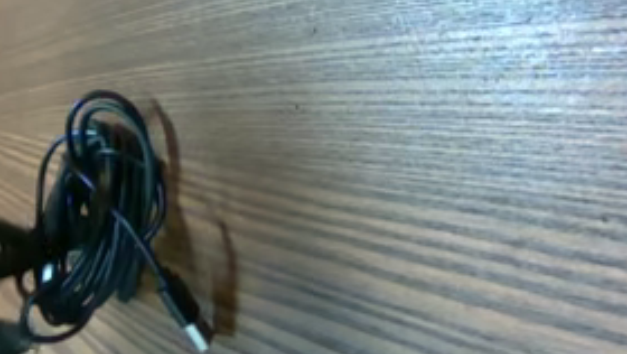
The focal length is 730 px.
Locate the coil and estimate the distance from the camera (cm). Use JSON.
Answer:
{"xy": [101, 207], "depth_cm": 30.5}

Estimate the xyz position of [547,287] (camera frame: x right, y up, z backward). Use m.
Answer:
(0.052, -0.025, -0.183)

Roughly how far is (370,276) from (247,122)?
0.07 meters

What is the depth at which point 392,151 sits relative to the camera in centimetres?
21.4

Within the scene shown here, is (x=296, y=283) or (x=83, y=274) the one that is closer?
(x=296, y=283)

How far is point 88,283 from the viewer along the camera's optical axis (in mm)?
307

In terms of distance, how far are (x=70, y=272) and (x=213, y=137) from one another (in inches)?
3.71

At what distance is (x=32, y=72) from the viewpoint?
40.6cm

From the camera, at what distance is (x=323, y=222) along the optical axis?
9.31 inches

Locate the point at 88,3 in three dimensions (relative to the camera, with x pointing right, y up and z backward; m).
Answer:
(-0.113, 0.087, -0.348)

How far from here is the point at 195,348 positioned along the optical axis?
0.971 ft

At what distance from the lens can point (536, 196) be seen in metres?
0.18

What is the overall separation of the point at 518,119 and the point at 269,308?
11.4 centimetres

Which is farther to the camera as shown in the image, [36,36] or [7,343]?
[36,36]

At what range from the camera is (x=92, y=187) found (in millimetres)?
311

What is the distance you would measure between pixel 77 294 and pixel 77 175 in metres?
0.05

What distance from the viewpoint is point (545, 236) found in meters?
0.18

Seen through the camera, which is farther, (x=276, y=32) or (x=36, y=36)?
(x=36, y=36)
